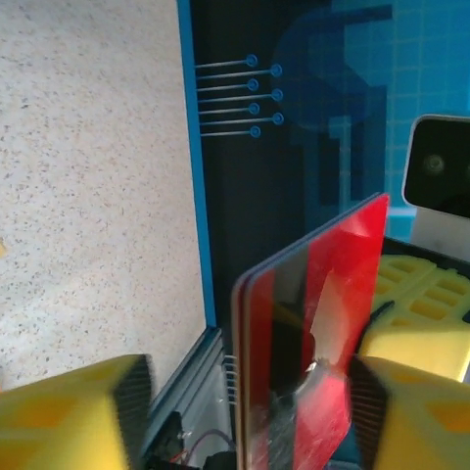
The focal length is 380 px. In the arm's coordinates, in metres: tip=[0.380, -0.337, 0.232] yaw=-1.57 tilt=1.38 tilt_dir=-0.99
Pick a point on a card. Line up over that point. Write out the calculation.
Card: pixel (318, 333)
Spot straight below the gripper: (249, 374)
Offset right in the image ≈ -0.002 m
Offset up in the image ≈ 0.011 m
Image right, in the arm's axes = (cos(yaw), sin(yaw)) = (cos(-1.57), sin(-1.57)) = (0.001, -1.000)
Image up, in the arm's axes = (-sin(yaw), cos(yaw)) = (1.000, 0.001)
Move = offset right * image right + offset up * image up = -0.002 * (0.001, -1.000) + 0.011 * (1.000, 0.001) = (0.011, 0.002) m
Goal = tip + move = (0.380, -0.337) + (0.011, 0.002) = (0.391, -0.335) m
Length of the move = sqrt(0.011^2 + 0.002^2) = 0.011 m
Lined up before the move (within 0.02 m)? 0.011 < 0.02, so yes
